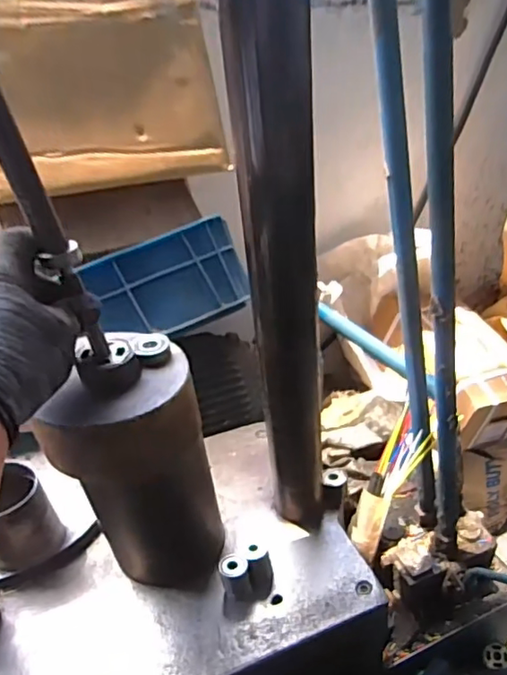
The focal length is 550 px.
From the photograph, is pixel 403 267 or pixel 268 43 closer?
pixel 268 43

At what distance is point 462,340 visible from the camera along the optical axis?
3.728ft

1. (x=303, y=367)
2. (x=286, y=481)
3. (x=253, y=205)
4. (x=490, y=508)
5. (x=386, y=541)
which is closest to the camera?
(x=253, y=205)

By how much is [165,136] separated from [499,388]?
0.700 metres

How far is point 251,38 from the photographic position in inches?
18.03

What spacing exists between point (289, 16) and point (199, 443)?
354mm

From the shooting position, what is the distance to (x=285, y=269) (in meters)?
0.536

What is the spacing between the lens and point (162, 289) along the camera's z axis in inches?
32.78

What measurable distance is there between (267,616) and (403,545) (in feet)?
0.832

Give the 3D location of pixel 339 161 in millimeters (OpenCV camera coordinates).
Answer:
(169, -290, 1129)

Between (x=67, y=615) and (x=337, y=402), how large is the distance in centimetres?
62.5

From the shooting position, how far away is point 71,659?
554 millimetres

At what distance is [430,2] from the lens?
0.514 metres

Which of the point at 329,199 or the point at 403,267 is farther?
the point at 329,199

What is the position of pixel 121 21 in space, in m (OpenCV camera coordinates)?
(-0.131, -0.326, 0.805)

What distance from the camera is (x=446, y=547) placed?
0.692 metres

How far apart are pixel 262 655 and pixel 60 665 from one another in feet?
0.684

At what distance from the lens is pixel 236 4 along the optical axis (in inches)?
17.82

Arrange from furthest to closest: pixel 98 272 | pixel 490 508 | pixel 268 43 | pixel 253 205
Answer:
pixel 490 508
pixel 98 272
pixel 253 205
pixel 268 43

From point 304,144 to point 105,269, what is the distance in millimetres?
394

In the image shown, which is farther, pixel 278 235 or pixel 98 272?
pixel 98 272

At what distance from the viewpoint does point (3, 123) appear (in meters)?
0.463

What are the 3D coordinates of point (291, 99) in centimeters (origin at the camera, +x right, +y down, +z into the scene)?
(3.5, -15.8, 47.3)
